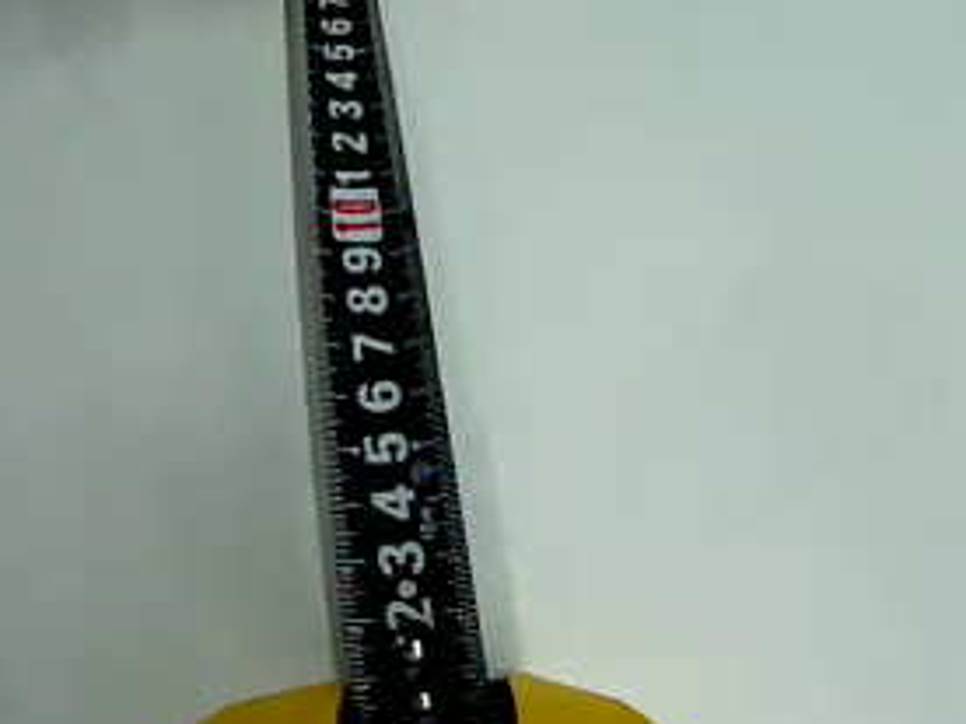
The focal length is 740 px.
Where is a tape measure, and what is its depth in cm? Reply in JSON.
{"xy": [407, 624], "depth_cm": 11.1}
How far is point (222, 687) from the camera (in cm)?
13.0
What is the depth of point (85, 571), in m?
0.141
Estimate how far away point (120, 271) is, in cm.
16.8
